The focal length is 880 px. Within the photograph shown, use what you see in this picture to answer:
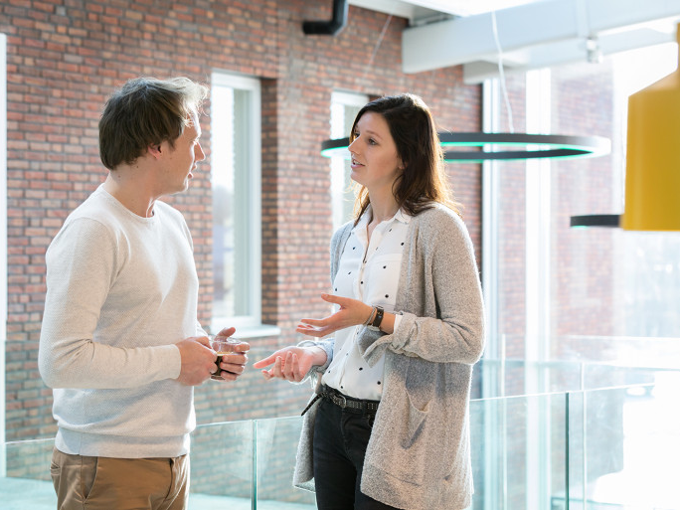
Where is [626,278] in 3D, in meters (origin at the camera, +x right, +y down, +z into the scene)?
(3.30, 0.27, 10.03)

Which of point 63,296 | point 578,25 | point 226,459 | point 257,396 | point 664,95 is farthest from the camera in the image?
point 578,25

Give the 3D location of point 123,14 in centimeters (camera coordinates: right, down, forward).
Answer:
(-187, -208, 762)

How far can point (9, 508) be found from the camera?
100 inches

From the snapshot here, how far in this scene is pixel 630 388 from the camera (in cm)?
366

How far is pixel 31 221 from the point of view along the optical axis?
23.3 ft

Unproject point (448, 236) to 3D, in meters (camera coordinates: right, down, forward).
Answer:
(0.23, -0.04, 1.87)

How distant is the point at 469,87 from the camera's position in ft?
35.9

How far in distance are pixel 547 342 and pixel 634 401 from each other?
3.02m

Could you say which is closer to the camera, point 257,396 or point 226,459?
point 226,459

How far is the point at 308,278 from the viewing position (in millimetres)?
9108

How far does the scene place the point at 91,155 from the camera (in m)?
7.51

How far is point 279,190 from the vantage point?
8.81m

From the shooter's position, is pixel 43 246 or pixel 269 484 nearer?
pixel 269 484

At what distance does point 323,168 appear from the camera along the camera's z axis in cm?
928

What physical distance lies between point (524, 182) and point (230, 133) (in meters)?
4.02

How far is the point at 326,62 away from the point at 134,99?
771 cm

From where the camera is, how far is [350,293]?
2051 millimetres

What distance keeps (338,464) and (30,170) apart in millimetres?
5770

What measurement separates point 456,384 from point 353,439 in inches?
10.2

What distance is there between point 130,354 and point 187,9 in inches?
271

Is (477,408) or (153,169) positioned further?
(477,408)

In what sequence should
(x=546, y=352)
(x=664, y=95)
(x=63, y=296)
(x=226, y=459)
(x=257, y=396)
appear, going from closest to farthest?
(x=664, y=95) < (x=63, y=296) < (x=226, y=459) < (x=257, y=396) < (x=546, y=352)
